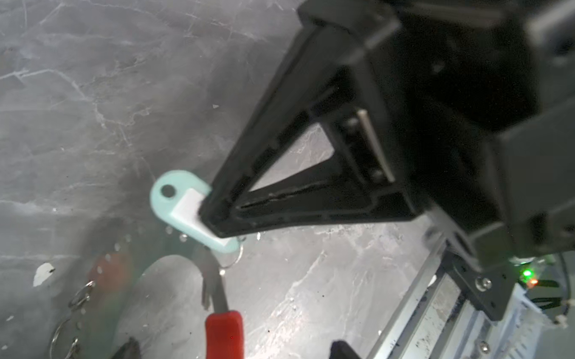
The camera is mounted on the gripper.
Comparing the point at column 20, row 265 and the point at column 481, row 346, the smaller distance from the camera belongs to the point at column 20, row 265.
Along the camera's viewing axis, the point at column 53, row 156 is 17.2 centimeters out.
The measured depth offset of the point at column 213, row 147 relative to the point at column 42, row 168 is 6.9 centimeters.
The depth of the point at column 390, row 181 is 9.7 centimeters.
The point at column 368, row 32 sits 7.2 centimeters from the camera.
